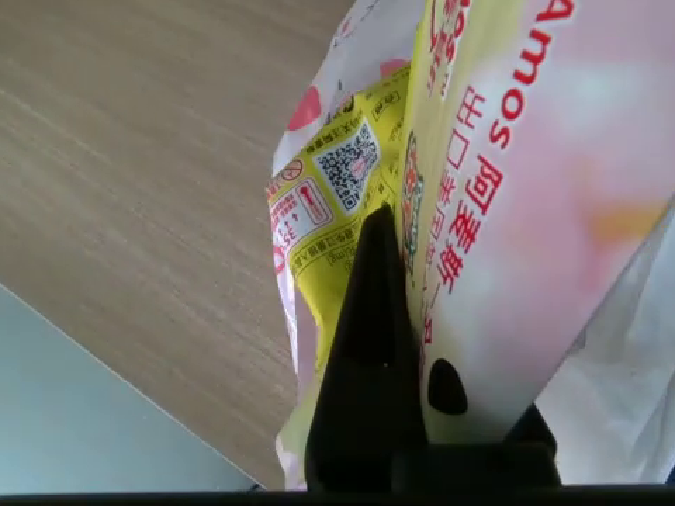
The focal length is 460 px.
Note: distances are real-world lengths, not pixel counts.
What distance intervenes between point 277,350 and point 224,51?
0.220m

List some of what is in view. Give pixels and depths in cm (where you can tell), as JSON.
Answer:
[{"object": "bag", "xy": [674, 309], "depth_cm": 24.0}, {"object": "snack packet", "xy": [525, 167]}]

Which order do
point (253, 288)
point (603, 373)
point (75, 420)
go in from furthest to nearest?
point (75, 420)
point (253, 288)
point (603, 373)

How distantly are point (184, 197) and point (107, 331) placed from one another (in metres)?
0.111

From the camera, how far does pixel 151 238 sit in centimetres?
33.4

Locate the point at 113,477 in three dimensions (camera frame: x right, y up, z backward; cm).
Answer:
(-51.2, -51.4, -105.9)

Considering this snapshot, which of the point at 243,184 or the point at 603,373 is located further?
the point at 243,184

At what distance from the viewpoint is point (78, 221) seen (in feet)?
1.147

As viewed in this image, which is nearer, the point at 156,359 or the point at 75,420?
the point at 156,359

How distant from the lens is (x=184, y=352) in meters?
0.318

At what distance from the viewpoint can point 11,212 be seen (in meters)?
0.364

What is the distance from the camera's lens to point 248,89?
0.330 m

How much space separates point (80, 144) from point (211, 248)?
5.52 inches

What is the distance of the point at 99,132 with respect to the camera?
0.354 m

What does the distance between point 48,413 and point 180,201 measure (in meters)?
1.056

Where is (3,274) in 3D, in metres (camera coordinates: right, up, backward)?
(-0.257, -0.017, -0.359)

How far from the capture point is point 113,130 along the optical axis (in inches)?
13.84

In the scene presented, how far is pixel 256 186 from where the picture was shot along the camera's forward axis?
320 millimetres
